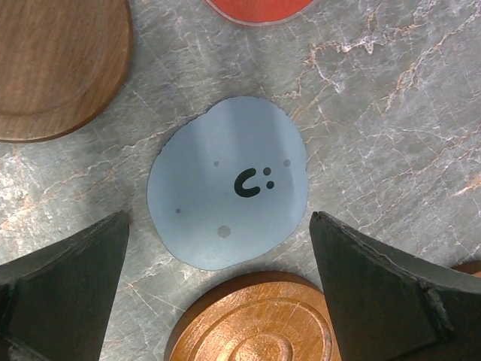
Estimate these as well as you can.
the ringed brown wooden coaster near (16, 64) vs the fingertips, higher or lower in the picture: Higher.
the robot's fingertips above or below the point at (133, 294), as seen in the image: Above.
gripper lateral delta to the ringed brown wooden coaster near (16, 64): Left by 77 mm.
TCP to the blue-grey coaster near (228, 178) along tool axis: 21 mm.
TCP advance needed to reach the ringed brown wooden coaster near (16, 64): 30 mm.
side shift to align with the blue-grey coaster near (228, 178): Right by 5 mm.
